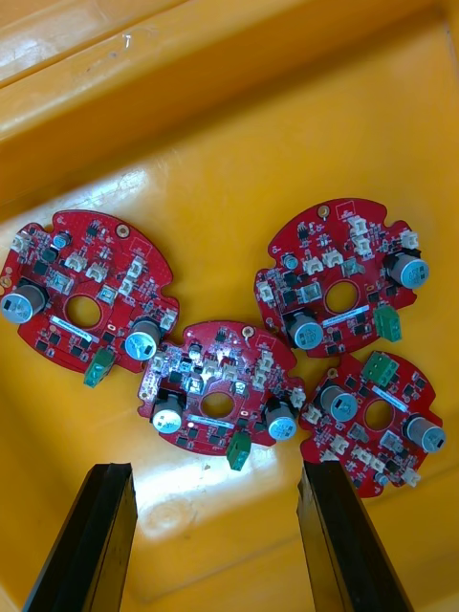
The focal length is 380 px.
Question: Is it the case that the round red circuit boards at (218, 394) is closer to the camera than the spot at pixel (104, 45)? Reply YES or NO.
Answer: NO

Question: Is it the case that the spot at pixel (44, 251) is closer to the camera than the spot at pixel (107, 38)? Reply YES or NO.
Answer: NO

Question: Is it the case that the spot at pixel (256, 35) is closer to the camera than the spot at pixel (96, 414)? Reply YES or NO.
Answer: YES

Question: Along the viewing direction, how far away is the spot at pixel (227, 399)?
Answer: approx. 22.4 centimetres

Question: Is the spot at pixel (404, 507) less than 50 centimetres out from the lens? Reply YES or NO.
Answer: YES

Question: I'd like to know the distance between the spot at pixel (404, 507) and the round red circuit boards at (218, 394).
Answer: approx. 15.4 centimetres

